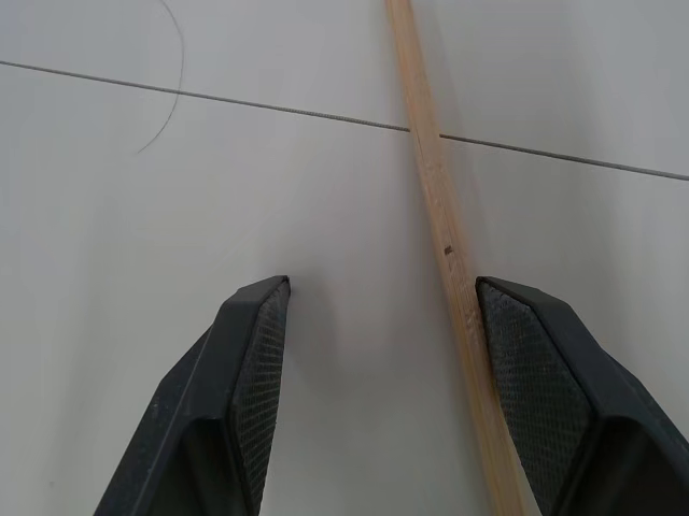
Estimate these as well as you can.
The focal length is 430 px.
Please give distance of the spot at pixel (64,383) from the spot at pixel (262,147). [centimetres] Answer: Just about 7.9 cm.
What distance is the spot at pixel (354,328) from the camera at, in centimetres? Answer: 10.2 cm or so.
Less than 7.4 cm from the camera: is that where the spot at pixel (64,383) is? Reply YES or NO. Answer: NO.
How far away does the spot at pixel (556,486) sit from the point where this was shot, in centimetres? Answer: 6.6 cm from the camera.
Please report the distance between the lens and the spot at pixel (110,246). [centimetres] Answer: 11.0 cm from the camera.
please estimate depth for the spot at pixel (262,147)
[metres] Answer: Somewhere near 0.114 m.
